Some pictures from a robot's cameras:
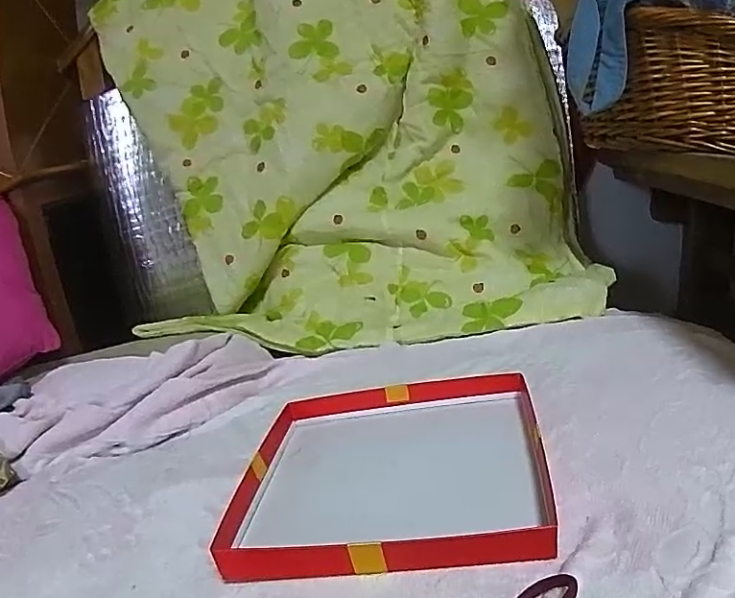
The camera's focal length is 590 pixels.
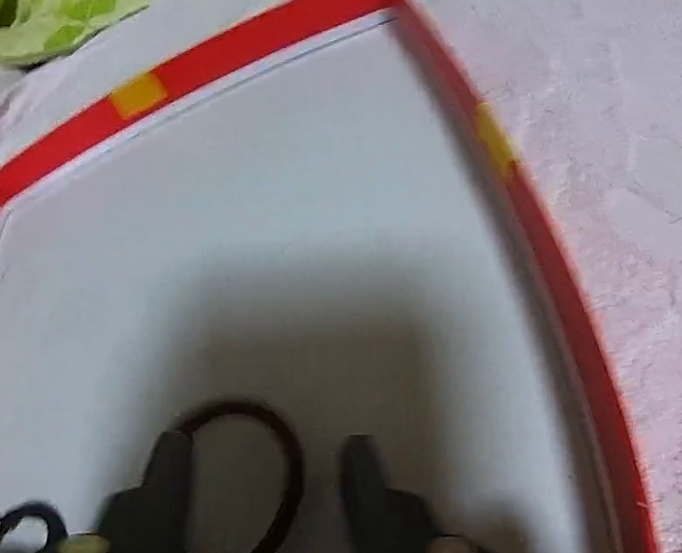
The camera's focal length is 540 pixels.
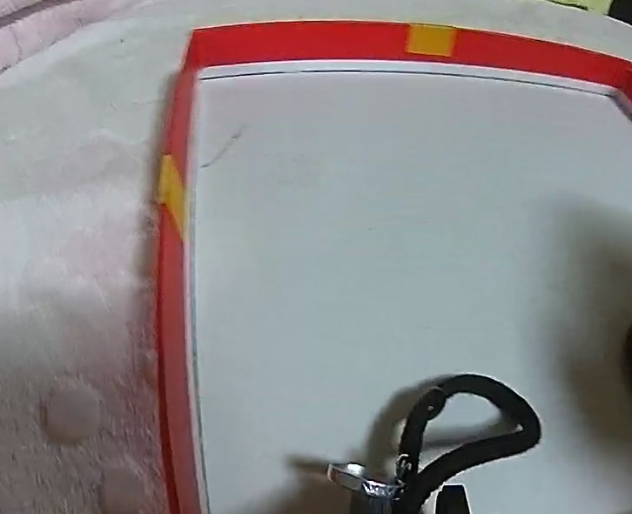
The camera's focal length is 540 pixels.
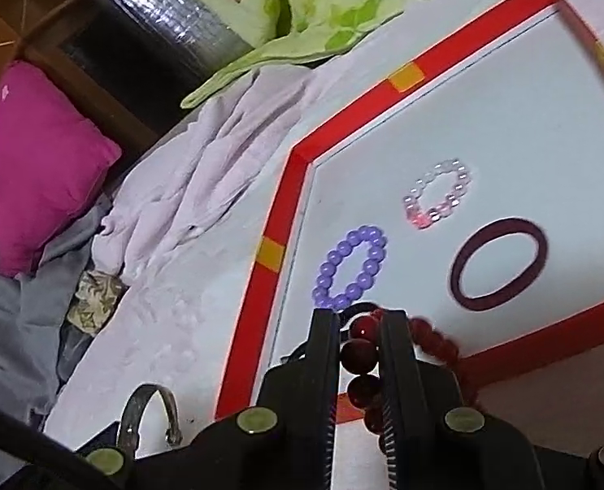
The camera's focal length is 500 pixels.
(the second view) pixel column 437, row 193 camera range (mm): 177
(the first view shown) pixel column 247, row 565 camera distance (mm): 403
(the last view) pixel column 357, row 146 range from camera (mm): 404
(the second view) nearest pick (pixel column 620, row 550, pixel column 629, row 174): pixel column 620, row 550
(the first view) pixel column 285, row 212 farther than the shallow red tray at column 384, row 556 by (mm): 723
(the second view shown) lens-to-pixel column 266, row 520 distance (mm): 132
